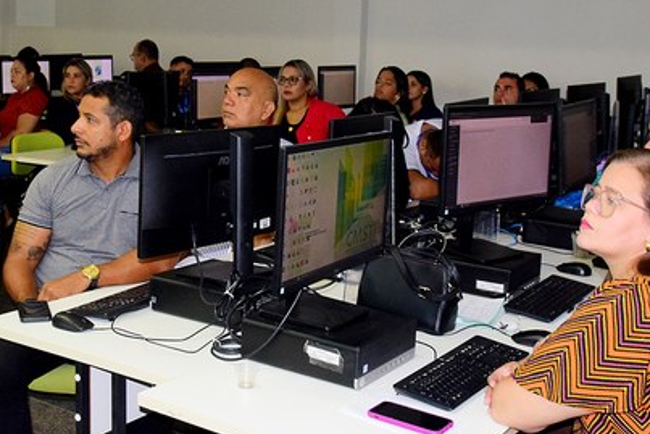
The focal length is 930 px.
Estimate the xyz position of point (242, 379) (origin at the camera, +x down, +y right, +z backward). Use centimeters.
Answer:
(36, -19, -210)

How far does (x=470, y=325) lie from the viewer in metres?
2.65

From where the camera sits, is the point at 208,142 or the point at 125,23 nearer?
the point at 208,142

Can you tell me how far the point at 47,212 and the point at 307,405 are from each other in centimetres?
136

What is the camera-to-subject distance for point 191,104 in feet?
22.6

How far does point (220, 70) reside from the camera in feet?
23.9

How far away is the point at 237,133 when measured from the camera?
90.1 inches

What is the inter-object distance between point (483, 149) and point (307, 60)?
5.68 metres

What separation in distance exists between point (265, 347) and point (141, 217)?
555 mm

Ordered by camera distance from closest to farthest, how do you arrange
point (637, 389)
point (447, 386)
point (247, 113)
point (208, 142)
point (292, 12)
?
point (637, 389)
point (447, 386)
point (208, 142)
point (247, 113)
point (292, 12)

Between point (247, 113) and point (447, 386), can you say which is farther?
point (247, 113)

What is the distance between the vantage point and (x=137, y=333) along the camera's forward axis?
245 cm

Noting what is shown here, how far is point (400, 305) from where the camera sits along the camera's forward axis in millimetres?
2538

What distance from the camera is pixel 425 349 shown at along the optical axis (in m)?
2.45

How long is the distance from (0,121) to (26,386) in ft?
16.4

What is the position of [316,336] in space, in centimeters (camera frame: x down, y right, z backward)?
(27, -2, -216)

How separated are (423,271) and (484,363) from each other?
360mm

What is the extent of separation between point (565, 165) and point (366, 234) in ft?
4.59

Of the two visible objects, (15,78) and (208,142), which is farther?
(15,78)

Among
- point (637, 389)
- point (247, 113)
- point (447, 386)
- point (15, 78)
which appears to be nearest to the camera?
point (637, 389)

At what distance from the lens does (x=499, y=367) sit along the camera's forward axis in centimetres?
228

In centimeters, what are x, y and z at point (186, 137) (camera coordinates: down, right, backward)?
(-22, -39, -257)

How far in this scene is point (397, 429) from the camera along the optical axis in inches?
76.6
